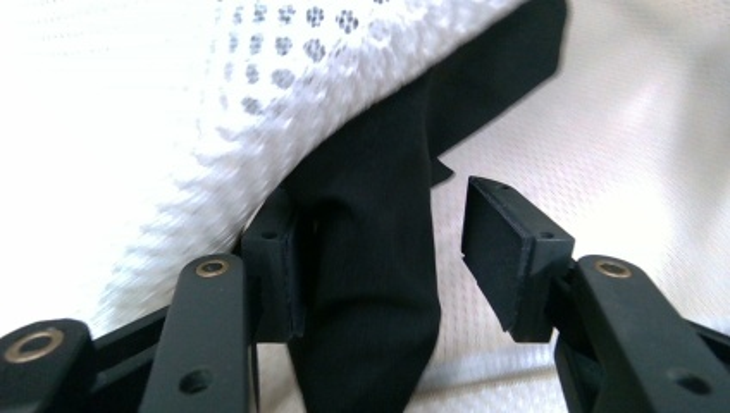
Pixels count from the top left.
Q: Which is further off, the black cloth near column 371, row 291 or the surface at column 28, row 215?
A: surface at column 28, row 215
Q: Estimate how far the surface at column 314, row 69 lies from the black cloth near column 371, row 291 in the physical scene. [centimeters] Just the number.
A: 5.0
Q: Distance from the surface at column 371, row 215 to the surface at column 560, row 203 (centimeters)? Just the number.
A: 12.4
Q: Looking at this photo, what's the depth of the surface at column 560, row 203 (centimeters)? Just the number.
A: 17.2
